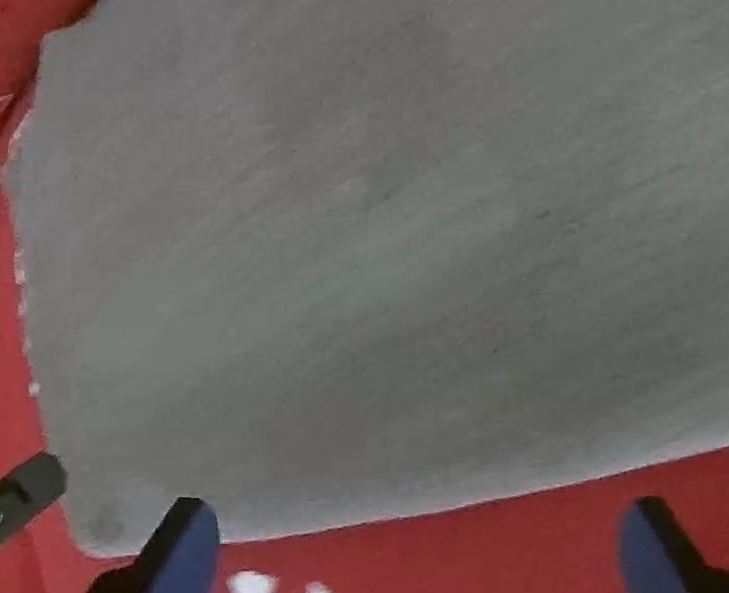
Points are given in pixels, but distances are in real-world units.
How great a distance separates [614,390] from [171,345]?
0.537 feet

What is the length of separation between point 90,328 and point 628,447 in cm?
23.4

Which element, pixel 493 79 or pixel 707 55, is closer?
pixel 707 55

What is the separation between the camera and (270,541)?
21.6 centimetres

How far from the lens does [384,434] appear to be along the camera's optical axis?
180 mm

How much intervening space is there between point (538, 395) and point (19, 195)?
0.32 m

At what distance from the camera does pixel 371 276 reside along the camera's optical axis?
18.1cm

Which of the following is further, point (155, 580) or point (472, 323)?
point (472, 323)

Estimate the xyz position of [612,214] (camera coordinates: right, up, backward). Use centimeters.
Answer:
(5.5, 1.9, -13.6)

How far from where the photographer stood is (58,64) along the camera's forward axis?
1.030 ft

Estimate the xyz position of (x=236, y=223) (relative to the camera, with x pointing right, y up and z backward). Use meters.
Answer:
(-0.043, 0.025, -0.213)

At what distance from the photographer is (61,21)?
318 millimetres

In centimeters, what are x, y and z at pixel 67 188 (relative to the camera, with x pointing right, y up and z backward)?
(-14.9, 5.6, -29.5)

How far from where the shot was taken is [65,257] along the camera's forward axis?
29.2 centimetres

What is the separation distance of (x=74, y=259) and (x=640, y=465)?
0.850 ft

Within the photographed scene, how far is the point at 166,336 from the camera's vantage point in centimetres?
23.8

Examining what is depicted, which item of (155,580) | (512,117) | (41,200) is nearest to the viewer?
(155,580)

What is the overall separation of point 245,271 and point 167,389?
0.06 m

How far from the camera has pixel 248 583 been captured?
8.88 inches

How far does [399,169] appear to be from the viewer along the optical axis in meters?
0.17

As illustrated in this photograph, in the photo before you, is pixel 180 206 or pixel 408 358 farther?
pixel 180 206

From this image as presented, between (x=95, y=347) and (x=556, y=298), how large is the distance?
0.689 ft

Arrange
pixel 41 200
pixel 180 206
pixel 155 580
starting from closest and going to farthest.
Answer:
pixel 155 580, pixel 180 206, pixel 41 200
